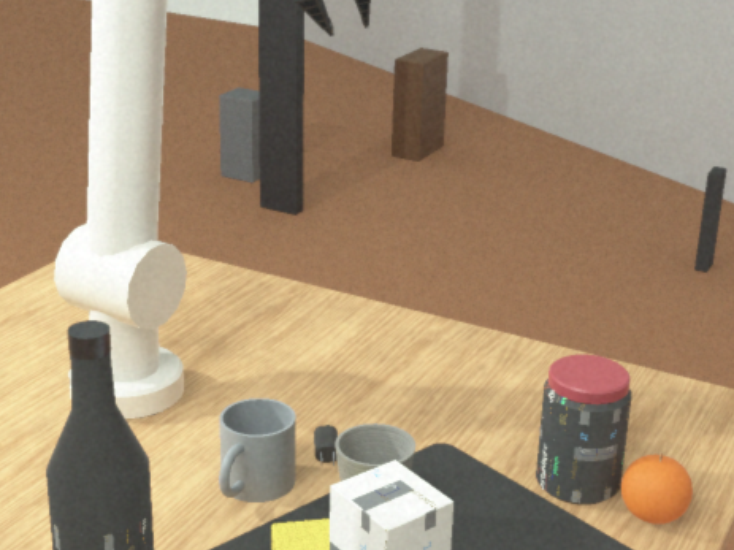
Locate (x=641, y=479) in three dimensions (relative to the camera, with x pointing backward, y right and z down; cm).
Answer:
(-119.8, 26.4, 19.7)

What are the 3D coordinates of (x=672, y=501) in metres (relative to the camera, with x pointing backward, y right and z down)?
(-1.189, 0.293, 0.217)

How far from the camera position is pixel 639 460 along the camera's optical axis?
1219 mm

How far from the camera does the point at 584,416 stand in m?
1.203

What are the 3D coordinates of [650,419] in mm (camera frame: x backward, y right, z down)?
(-1408, 322, 164)

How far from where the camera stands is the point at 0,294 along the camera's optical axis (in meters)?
1.671

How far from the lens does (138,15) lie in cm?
125.5

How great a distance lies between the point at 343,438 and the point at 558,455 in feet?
0.714

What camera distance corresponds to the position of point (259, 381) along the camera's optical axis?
4.821 ft

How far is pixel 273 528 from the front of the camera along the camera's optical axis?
1145 millimetres

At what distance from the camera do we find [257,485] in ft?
4.053

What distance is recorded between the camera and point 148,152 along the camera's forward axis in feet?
4.293

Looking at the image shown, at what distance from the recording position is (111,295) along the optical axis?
1.324m
